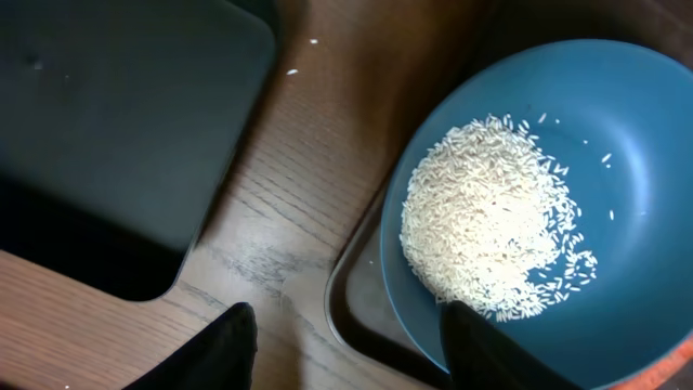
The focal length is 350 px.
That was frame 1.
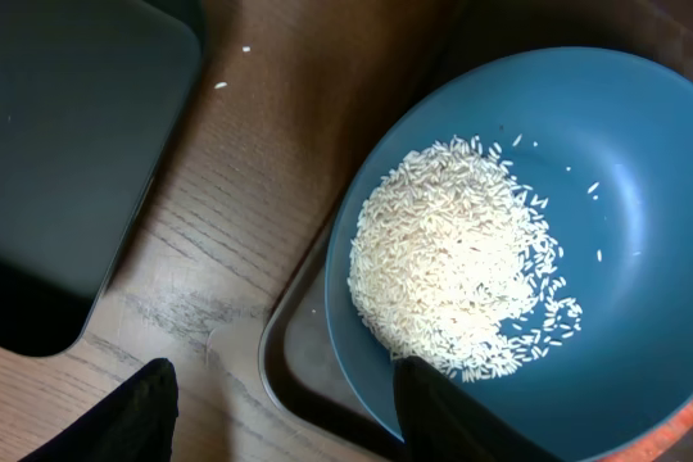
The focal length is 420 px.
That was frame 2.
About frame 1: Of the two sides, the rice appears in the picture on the right.
